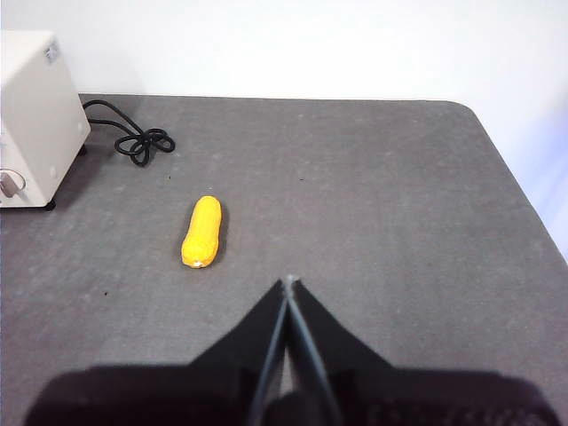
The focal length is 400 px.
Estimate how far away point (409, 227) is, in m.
0.60
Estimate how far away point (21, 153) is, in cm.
51.3
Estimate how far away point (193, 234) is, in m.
0.53
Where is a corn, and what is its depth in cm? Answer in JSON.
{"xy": [202, 232], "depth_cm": 53.4}
